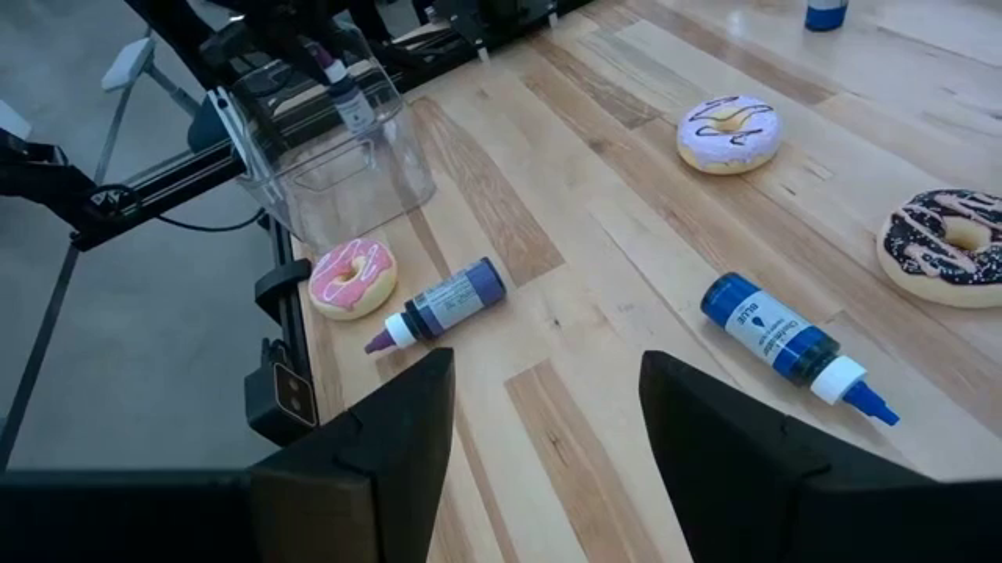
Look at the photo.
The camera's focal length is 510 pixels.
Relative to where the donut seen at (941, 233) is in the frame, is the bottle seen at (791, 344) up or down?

Down

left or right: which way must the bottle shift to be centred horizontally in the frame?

Left

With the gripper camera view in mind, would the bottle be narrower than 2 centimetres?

No

